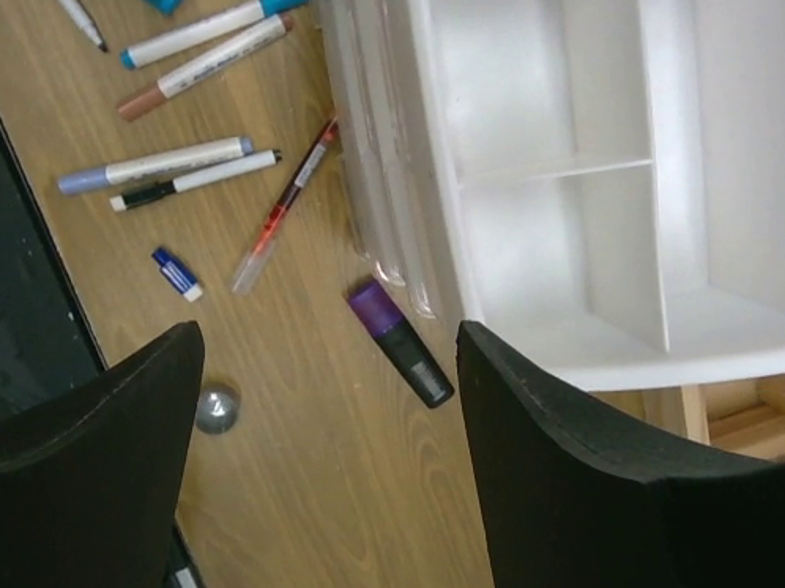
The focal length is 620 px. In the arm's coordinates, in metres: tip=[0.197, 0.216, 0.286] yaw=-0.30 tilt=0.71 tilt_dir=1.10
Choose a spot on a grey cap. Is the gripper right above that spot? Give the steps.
Grey cap: at (218, 410)
Spot straight below the gripper: (285, 215)
Error right in the picture ≈ -0.051 m
Error up in the picture ≈ -0.131 m
Picture right, in the arm's axes = (cos(yaw), sin(yaw)) = (cos(-0.30), sin(-0.30)) = (0.955, -0.296)
Picture up, in the arm's axes = (-sin(yaw), cos(yaw)) = (0.296, 0.955)
Move = error right × picture right + error up × picture up = -0.051 × (0.955, -0.296) + (-0.131) × (0.296, 0.955) = (-0.087, -0.110) m
New position = tip + move = (0.197, 0.216) + (-0.087, -0.110) = (0.110, 0.106) m
Distance to move = √((-0.087)² + (-0.110)²) = 0.140 m
Lined up (within 0.02 m)? 0.140 ≥ 0.02, so no
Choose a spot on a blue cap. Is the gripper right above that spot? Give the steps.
Blue cap: at (177, 273)
Spot straight below the gripper: (285, 215)
Error right in the picture ≈ -0.072 m
Error up in the picture ≈ -0.036 m
Picture right, in the arm's axes = (cos(yaw), sin(yaw)) = (cos(-0.30), sin(-0.30)) = (0.955, -0.296)
Picture up, in the arm's axes = (-sin(yaw), cos(yaw)) = (0.296, 0.955)
Move = error right × picture right + error up × picture up = -0.072 × (0.955, -0.296) + (-0.036) × (0.296, 0.955) = (-0.079, -0.013) m
New position = tip + move = (0.197, 0.216) + (-0.079, -0.013) = (0.118, 0.203) m
Distance to move = √((-0.079)² + (-0.013)²) = 0.080 m
Lined up (within 0.02 m)? 0.080 ≥ 0.02, so no
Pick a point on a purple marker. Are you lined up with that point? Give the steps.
Purple marker: at (399, 342)
Spot straight below the gripper: (285, 215)
Error right in the picture ≈ 0.075 m
Error up in the picture ≈ -0.090 m
Picture right, in the arm's axes = (cos(yaw), sin(yaw)) = (cos(-0.30), sin(-0.30)) = (0.955, -0.296)
Picture up, in the arm's axes = (-sin(yaw), cos(yaw)) = (0.296, 0.955)
Move = error right × picture right + error up × picture up = 0.075 × (0.955, -0.296) + (-0.090) × (0.296, 0.955) = (0.045, -0.108) m
New position = tip + move = (0.197, 0.216) + (0.045, -0.108) = (0.242, 0.108) m
Distance to move = √(0.045² + (-0.108)²) = 0.117 m
Lined up (within 0.02 m)? 0.117 ≥ 0.02, so no
